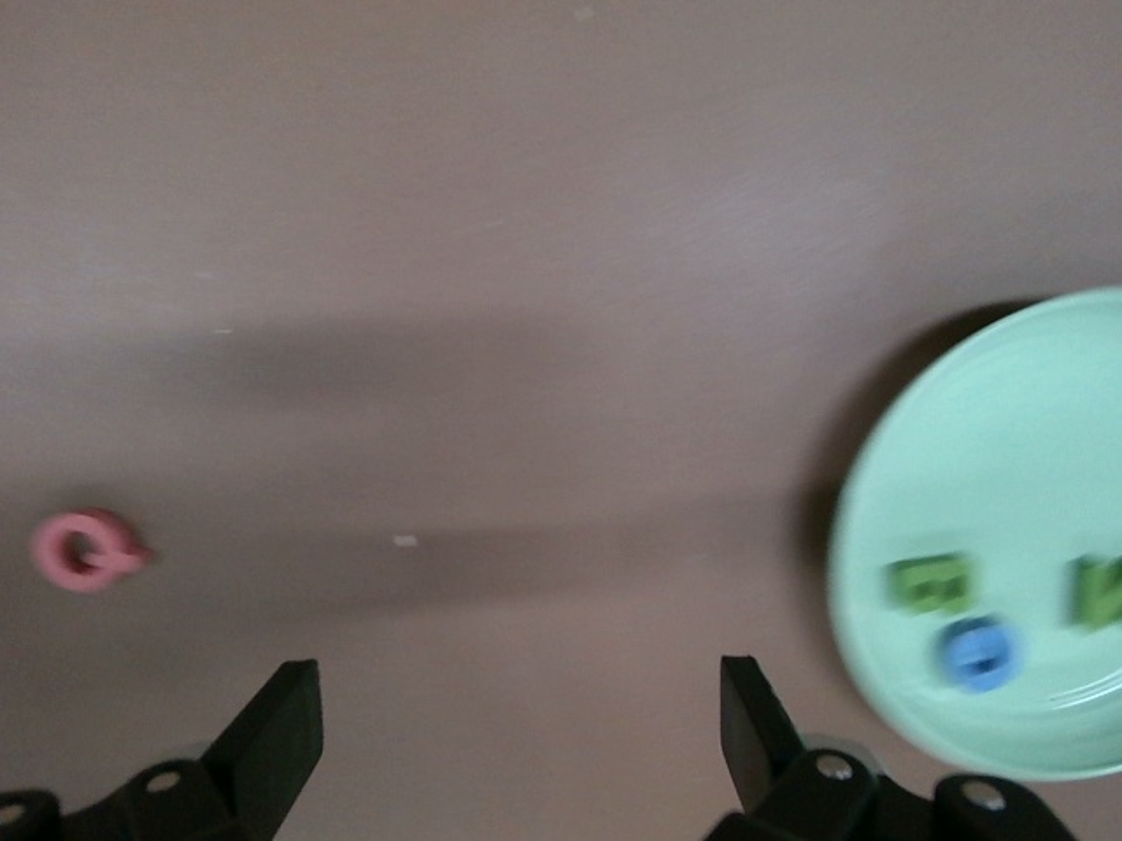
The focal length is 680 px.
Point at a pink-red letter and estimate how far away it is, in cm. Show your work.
Location: (83, 551)
Edge pixels: (41, 571), (131, 524)
Size in the image = sqrt((131 - 41)^2 + (571 - 524)^2) = 102 px
Real size: about 3.8 cm
Depth = focal length * real size / size in the image = 680 * 3.8 / 102 = 25.3 cm
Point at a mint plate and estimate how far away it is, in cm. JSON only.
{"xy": [1017, 421], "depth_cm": 27.0}
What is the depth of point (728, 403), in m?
0.269
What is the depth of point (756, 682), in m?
0.132
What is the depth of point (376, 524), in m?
0.274
